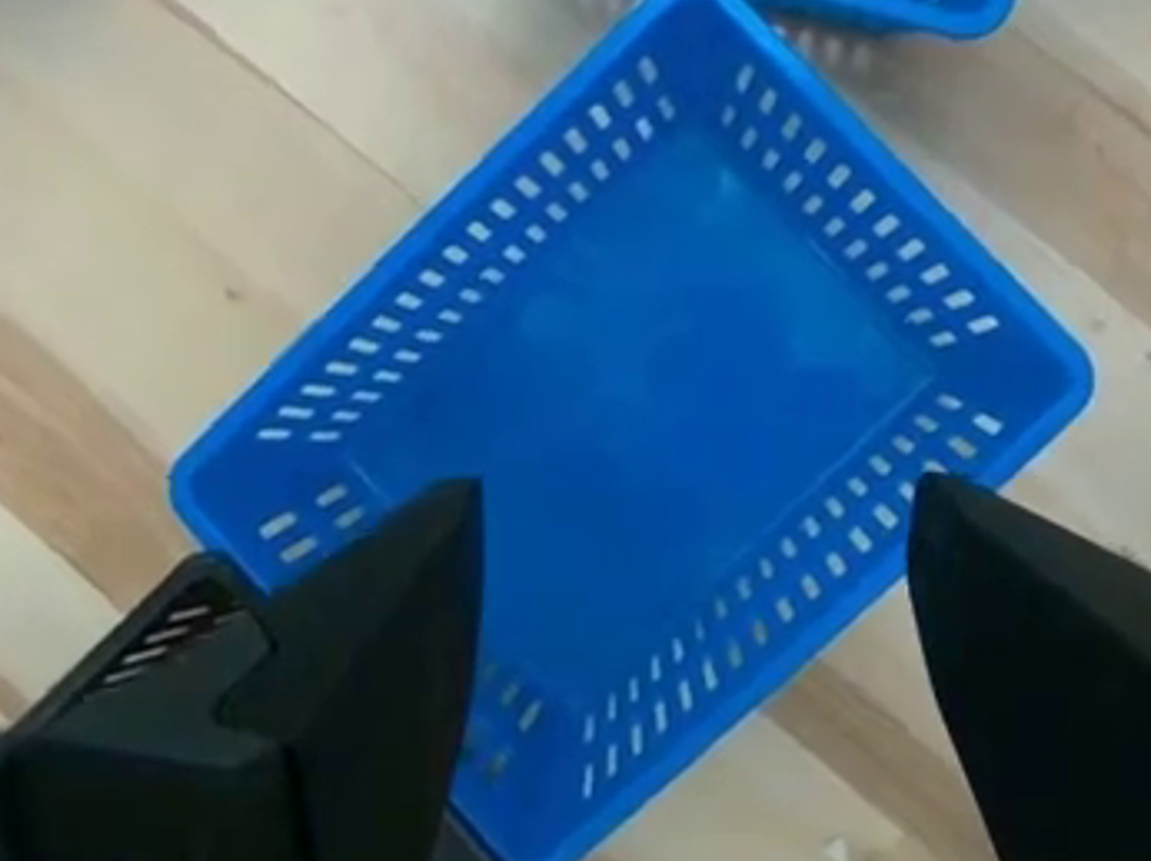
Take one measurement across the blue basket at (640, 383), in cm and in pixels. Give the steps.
Physical size ~ 11.5 cm
Edge pixels: (421, 218), (833, 643)
Apparent size = sqrt((833 - 421)**2 + (643 - 218)**2) = 592 px
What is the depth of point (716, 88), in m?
0.241
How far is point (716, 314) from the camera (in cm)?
26.7
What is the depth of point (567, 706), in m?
0.269
